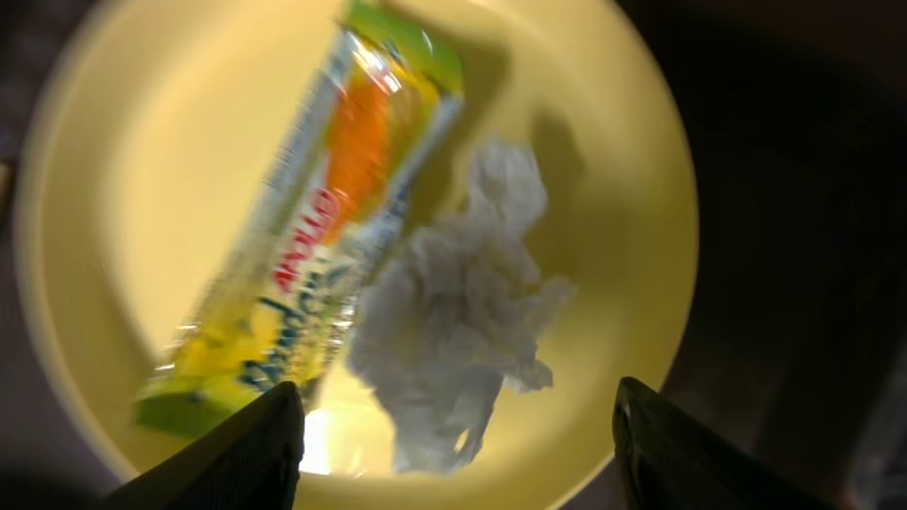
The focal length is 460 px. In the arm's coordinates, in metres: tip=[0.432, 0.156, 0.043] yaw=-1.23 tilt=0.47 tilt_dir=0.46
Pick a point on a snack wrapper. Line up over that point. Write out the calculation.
Snack wrapper: at (262, 335)
Where the gripper would land: (452, 401)
Offset right in the image ≈ -0.059 m
Offset up in the image ≈ 0.011 m
Image right, in the arm's axes = (cos(yaw), sin(yaw)) = (cos(-1.23), sin(-1.23)) = (0.334, -0.942)
Image up, in the arm's axes = (-sin(yaw), cos(yaw)) = (0.942, 0.334)
Move = offset right × image right + offset up × image up = -0.059 × (0.334, -0.942) + 0.011 × (0.942, 0.334) = (-0.009, 0.059) m
Target = tip + move = (0.432, 0.156) + (-0.009, 0.059) = (0.423, 0.215) m
Length of the move = √((-0.009)² + 0.059²) = 0.060 m
Lined up to begin with (within 0.02 m)? 0.060 ≥ 0.02, so no
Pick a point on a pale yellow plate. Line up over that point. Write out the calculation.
Pale yellow plate: at (175, 94)
Where the gripper would land: (452, 401)
Offset right in the image ≈ -0.090 m
Offset up in the image ≈ 0.086 m
Image right, in the arm's axes = (cos(yaw), sin(yaw)) = (cos(-1.23), sin(-1.23)) = (0.334, -0.942)
Image up, in the arm's axes = (-sin(yaw), cos(yaw)) = (0.942, 0.334)
Move = offset right × image right + offset up × image up = -0.090 × (0.334, -0.942) + 0.086 × (0.942, 0.334) = (0.051, 0.114) m
Target = tip + move = (0.432, 0.156) + (0.051, 0.114) = (0.483, 0.270) m
Length of the move = √(0.051² + 0.114²) = 0.125 m
Lined up to begin with (within 0.02 m)? 0.125 ≥ 0.02, so no
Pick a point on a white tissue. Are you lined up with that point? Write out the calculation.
White tissue: at (455, 316)
Where the gripper would land: (452, 401)
Offset right in the image ≈ 0.001 m
Offset up in the image ≈ 0.020 m
Image right, in the arm's axes = (cos(yaw), sin(yaw)) = (cos(-1.23), sin(-1.23)) = (0.334, -0.942)
Image up, in the arm's axes = (-sin(yaw), cos(yaw)) = (0.942, 0.334)
Move = offset right × image right + offset up × image up = 0.001 × (0.334, -0.942) + 0.020 × (0.942, 0.334) = (0.019, 0.006) m
Target = tip + move = (0.432, 0.156) + (0.019, 0.006) = (0.451, 0.162) m
Length of the move = √(0.019² + 0.006²) = 0.01992 m
Lined up (within 0.02 m)? 0.01992 < 0.02, so yes
